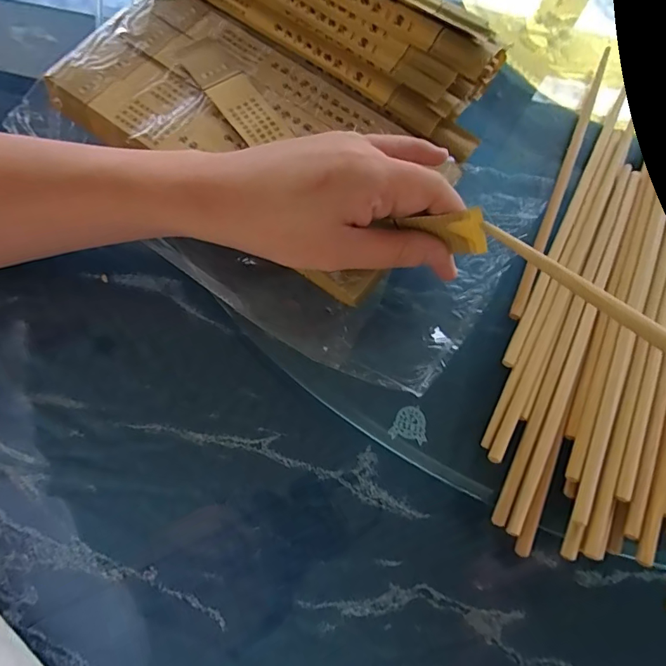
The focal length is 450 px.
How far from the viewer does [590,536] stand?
0.770 feet

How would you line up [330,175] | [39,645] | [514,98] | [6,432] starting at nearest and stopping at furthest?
1. [330,175]
2. [39,645]
3. [6,432]
4. [514,98]

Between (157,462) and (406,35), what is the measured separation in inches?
12.61

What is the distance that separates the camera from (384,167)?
22.1 cm

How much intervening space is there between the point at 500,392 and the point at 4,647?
292 mm

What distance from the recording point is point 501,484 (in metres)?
0.254

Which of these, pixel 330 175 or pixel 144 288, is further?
pixel 144 288

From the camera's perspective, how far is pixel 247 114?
0.310m

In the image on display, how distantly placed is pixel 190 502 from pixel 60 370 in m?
0.131

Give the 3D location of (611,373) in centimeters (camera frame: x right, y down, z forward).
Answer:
(16.4, 2.4, 26.8)

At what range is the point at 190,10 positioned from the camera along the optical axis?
33.3cm

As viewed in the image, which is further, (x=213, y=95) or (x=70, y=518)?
(x=213, y=95)

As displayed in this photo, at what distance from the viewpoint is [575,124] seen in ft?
1.145

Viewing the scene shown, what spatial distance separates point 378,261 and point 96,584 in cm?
24.9

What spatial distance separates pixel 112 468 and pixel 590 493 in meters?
0.279

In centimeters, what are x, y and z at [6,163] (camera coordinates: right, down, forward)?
(-17.9, -9.3, 24.9)

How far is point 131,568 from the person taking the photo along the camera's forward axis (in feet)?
0.885

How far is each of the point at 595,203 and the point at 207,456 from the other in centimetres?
31.2

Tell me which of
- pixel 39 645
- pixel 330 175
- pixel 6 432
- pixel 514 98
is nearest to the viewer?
pixel 330 175

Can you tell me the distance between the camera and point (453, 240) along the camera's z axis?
250 millimetres

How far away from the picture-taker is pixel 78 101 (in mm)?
314

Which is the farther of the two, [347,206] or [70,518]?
[70,518]

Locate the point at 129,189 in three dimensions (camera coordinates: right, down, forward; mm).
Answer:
(-107, -75, 238)
